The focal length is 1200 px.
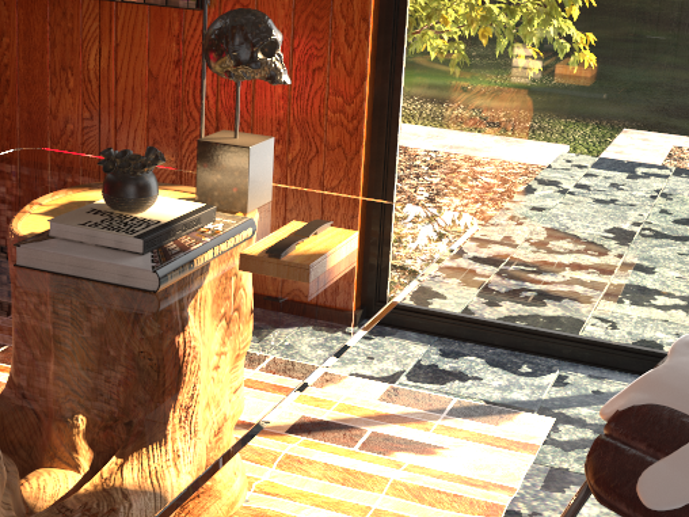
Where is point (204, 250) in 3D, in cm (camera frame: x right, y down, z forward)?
(-25, -1, 211)

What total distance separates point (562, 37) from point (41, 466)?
2.24 metres

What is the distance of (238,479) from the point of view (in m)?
2.57

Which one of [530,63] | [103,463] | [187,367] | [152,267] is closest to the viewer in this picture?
[103,463]

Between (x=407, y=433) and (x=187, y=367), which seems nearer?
(x=187, y=367)

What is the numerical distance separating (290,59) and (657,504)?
194cm

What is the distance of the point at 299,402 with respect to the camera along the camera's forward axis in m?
3.12

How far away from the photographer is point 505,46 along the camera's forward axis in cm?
332

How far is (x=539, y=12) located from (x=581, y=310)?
33.6 inches

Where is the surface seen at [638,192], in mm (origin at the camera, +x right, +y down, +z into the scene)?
(808, -183, 3295)

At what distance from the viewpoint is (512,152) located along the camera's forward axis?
340 centimetres

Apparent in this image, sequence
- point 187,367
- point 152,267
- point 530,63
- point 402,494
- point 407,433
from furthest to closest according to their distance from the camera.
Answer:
point 530,63 > point 407,433 > point 402,494 > point 152,267 > point 187,367

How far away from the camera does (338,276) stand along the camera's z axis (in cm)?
212

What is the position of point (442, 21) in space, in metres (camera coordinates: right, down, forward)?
(0.28, -0.67, 3.37)

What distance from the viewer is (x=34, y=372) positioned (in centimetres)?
166

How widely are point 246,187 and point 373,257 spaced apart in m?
0.36

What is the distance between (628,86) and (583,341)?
747 millimetres

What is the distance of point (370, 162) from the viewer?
3.54 metres

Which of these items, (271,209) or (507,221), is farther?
(507,221)

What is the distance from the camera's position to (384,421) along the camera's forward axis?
3037 mm

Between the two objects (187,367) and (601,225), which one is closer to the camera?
(187,367)

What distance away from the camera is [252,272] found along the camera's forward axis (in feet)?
6.91

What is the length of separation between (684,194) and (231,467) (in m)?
1.49
